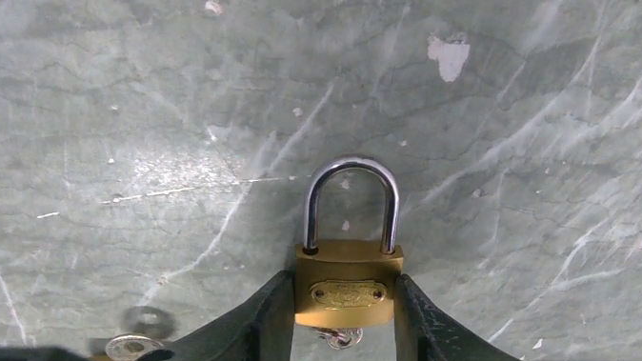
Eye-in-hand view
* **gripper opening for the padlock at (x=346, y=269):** 31 mm
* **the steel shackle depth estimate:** 129 mm
